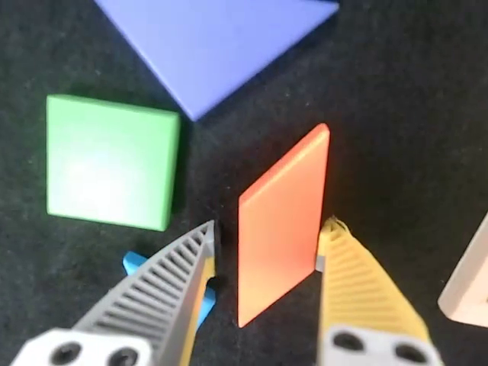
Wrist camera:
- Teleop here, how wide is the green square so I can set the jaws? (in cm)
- 3.5cm.
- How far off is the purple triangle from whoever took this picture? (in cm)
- 8.8cm.
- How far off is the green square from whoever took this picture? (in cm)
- 9.5cm.
